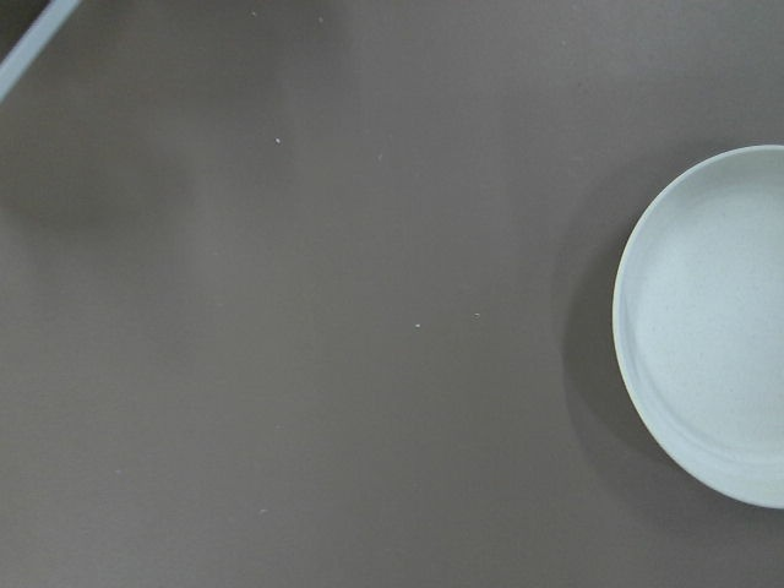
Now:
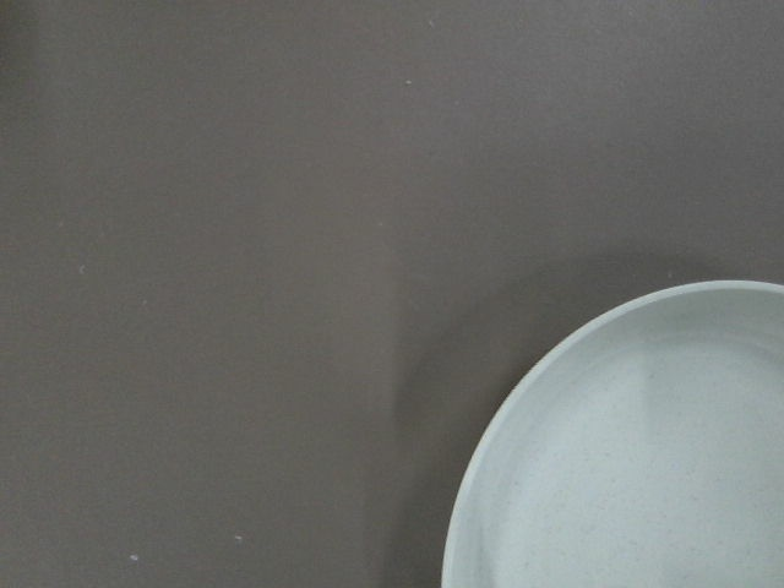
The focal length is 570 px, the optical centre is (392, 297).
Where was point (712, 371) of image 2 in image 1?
[759, 213]
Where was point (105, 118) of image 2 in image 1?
[385, 72]
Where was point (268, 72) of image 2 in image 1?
[478, 42]
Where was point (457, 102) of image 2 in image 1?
[590, 55]
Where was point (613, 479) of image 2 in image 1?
[701, 281]
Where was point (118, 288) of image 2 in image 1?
[397, 171]
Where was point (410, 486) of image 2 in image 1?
[576, 288]
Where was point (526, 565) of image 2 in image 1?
[651, 333]
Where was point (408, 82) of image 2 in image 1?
[560, 45]
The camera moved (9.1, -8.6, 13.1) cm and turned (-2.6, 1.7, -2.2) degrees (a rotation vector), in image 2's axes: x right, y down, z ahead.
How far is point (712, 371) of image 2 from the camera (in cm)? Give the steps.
Match in image 1: (759, 213)
Lens distortion: small
Corrected for the turn = (759, 213) rotated by (2.6, -1.7, 2.2) degrees = (741, 202)
Parallax in y = 202 − 371 = -169 px
Pixels from centre = 202 − 297 = -95 px
Depth = (focal length × move down − pixels from centre × move ahead) / parallax = (570 × (-8.6) − (-95) × 13.1) / (-169) = (-4902 − (-1244.5)) / (-169) = -3657.5 / (-169) = 21.6 cm
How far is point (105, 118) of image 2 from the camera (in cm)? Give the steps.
Match in image 1: (385, 72)
Lens distortion: small
Corrected for the turn = (385, 72) rotated by (2.6, -1.7, 2.2) degrees = (377, 41)
Parallax in x = 377 − 105 = 272 px
Pixels from centre = 377 − 392 = -15 px
Depth = (focal length × move right − pixels from centre × move ahead) / parallax = (570 × 9.1 − (-15) × 13.1) / 272 = (5187 − (-196.5)) / 272 = 5383.5 / 272 = 19.8 cm
